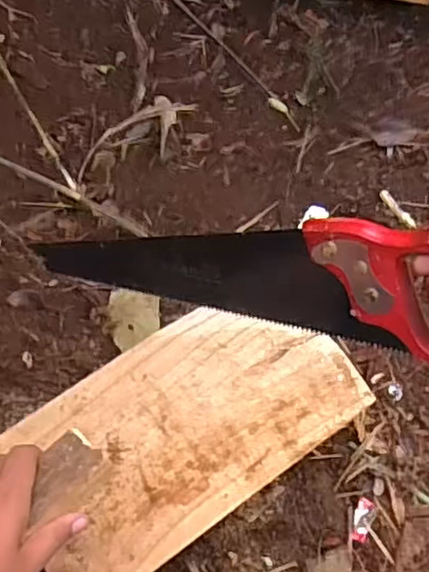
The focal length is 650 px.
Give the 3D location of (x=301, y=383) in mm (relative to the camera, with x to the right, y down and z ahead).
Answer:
(94, 106, 697)

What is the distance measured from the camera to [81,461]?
0.514m

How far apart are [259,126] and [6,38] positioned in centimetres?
41.2

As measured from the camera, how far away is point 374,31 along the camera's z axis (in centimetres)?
116.4

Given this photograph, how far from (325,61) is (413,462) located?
70.7 centimetres

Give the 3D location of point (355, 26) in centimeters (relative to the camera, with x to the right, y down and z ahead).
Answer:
(25.8, -47.5, 117.6)

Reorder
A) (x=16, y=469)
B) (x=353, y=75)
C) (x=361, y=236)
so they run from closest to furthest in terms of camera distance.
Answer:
(x=361, y=236)
(x=16, y=469)
(x=353, y=75)

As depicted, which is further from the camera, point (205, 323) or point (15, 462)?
point (205, 323)

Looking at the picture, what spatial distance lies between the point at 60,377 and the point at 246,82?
60.0 cm

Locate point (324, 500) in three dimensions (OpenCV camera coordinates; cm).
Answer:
(13.5, 26.3, 78.5)

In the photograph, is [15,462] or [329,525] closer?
[15,462]

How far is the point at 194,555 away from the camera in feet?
2.535

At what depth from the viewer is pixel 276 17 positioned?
118.8cm

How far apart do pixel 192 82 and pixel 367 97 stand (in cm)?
29.9

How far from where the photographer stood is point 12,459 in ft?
1.646

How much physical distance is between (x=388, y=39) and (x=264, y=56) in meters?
0.228

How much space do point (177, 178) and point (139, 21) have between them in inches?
13.15

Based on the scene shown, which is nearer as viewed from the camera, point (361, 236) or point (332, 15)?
point (361, 236)

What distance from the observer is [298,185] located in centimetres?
102.2

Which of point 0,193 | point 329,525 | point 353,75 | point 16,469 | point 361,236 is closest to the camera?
point 361,236

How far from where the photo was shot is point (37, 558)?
476 mm

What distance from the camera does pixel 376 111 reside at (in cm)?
108.3

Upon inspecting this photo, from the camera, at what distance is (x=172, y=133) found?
3.476 feet
